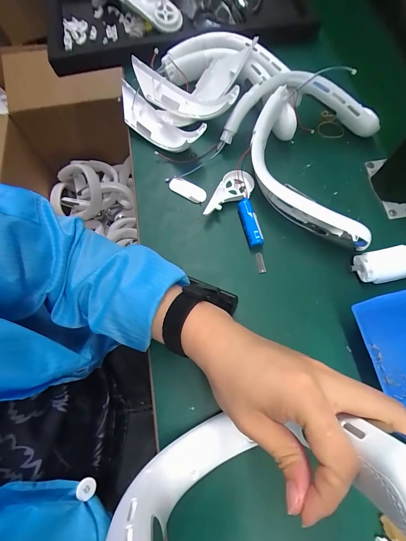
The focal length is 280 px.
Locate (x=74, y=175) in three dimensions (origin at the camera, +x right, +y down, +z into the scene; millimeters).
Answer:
(-557, -410, 1192)

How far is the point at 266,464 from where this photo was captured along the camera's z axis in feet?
0.997

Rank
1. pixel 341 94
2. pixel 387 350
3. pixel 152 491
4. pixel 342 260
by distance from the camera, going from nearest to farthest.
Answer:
pixel 152 491 < pixel 387 350 < pixel 342 260 < pixel 341 94

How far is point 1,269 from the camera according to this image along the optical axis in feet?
0.823

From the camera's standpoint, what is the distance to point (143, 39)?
1.715 feet

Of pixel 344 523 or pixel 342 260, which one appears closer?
pixel 344 523

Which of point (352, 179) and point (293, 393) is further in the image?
point (352, 179)

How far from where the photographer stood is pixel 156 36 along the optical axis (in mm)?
535

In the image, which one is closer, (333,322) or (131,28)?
(333,322)

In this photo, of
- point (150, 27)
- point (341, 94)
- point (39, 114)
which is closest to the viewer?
point (341, 94)

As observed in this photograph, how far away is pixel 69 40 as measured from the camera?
0.517 m

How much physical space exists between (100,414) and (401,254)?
45.0cm

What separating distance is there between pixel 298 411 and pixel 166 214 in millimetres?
305

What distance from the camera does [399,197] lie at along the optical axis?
0.409 meters

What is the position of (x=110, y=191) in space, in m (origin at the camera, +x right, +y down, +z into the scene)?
(-0.402, -0.345, 1.194)

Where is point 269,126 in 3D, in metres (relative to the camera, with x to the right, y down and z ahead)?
(0.105, -0.228, 0.436)

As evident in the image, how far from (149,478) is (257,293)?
230mm

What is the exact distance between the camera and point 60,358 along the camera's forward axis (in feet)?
0.927

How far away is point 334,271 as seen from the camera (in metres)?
0.365

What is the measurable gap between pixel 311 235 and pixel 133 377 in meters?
0.361

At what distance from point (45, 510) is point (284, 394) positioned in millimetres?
249

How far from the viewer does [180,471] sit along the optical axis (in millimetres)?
259

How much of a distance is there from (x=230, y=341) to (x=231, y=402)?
0.146ft
